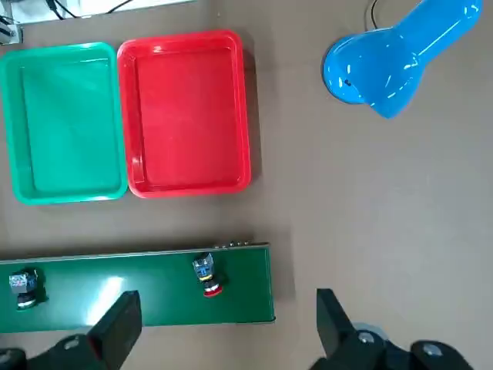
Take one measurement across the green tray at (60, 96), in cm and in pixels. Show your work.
Actual size ≈ 32.8 cm
Edges: (55, 47), (69, 201)
Size in the image = sqrt((69 - 55)^2 + (201 - 47)^2) = 155 px
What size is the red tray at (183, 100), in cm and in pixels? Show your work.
Actual size ≈ 32.5 cm
Edges: (178, 36), (190, 194)
Size in the image = sqrt((190 - 178)^2 + (194 - 36)^2) = 158 px
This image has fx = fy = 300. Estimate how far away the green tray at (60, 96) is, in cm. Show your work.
Depth = focal length * actual size / size in the image = 300 * 32.8 / 155 = 63.5 cm
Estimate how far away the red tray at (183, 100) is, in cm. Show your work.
Depth = focal length * actual size / size in the image = 300 * 32.5 / 158 = 61.7 cm
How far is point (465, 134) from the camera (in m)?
0.611
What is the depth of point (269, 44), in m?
0.626
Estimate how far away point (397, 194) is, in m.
0.628
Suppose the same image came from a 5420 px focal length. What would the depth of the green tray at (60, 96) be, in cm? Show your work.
Depth = focal length * actual size / size in the image = 5420 * 32.8 / 155 = 1146.9 cm
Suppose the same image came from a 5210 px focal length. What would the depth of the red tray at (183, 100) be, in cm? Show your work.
Depth = focal length * actual size / size in the image = 5210 * 32.5 / 158 = 1071.7 cm
